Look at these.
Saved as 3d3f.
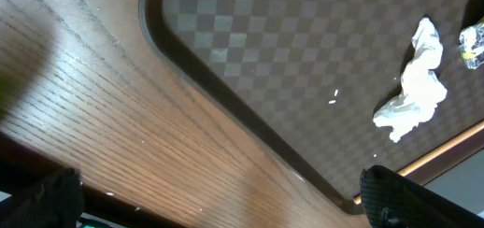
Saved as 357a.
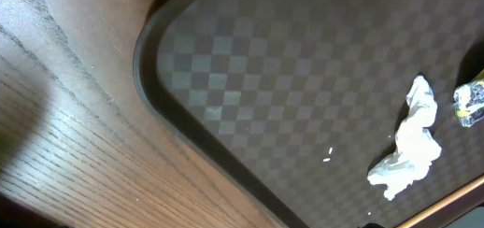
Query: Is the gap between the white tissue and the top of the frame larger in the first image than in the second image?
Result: No
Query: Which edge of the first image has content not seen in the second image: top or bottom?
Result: Bottom
